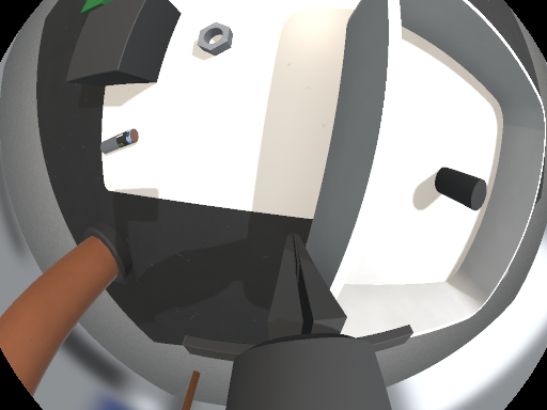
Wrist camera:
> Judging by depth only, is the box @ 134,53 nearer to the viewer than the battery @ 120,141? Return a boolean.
True
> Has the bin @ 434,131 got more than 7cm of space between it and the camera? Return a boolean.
True
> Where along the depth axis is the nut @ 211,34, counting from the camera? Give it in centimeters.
Approx. 11.1cm.
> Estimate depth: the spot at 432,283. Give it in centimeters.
Approx. 19.4cm.
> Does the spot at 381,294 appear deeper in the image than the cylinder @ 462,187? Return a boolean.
True
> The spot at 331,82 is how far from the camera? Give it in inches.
Approx. 5.1in.
